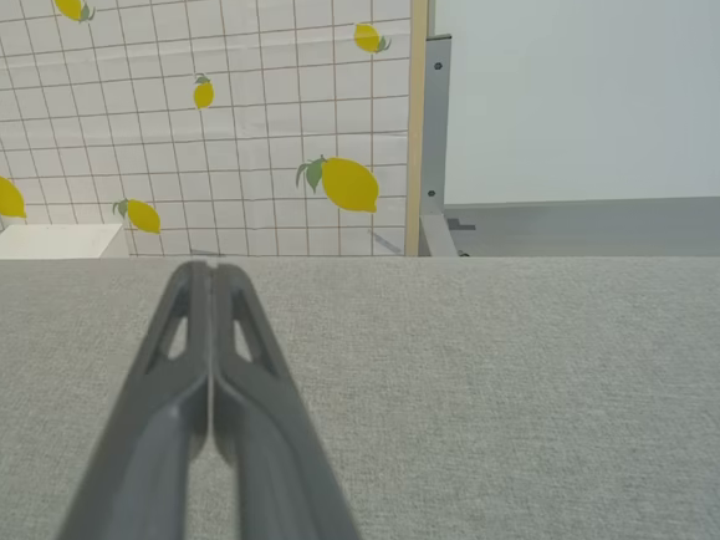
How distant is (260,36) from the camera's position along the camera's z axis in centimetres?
80.3

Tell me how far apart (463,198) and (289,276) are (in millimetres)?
755

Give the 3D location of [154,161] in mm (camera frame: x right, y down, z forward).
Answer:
(-305, -166, 894)

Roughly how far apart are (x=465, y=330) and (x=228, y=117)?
60.3cm

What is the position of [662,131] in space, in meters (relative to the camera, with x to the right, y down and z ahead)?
(0.449, -0.216, 1.074)

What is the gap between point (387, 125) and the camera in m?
0.871

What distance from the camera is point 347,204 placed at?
3.060 feet

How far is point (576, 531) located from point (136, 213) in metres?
0.827

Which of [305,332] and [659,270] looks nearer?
[305,332]

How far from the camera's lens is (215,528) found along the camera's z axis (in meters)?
0.246

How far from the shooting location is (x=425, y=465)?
10.98 inches

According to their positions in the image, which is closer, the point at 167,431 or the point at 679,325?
the point at 167,431

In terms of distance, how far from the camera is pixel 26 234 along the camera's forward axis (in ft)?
3.038

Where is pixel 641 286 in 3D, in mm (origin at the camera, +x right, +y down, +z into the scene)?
(159, 8, 417)

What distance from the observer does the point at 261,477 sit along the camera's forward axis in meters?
0.071

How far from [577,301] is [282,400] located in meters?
0.341

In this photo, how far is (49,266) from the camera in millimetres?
440

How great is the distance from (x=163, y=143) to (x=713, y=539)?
793 millimetres

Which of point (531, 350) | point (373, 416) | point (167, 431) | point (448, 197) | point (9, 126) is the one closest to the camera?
point (167, 431)

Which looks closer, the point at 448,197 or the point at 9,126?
the point at 9,126

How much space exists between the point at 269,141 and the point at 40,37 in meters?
0.369

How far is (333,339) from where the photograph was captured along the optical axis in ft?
1.162

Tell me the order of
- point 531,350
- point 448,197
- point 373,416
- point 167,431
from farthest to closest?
point 448,197 → point 531,350 → point 373,416 → point 167,431
